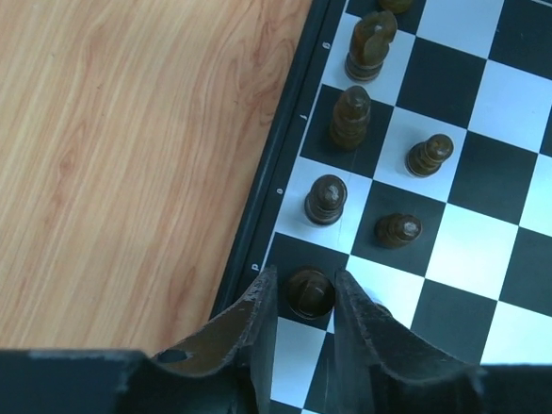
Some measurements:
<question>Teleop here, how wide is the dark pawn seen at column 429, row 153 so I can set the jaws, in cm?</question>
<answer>About 1.4 cm.</answer>
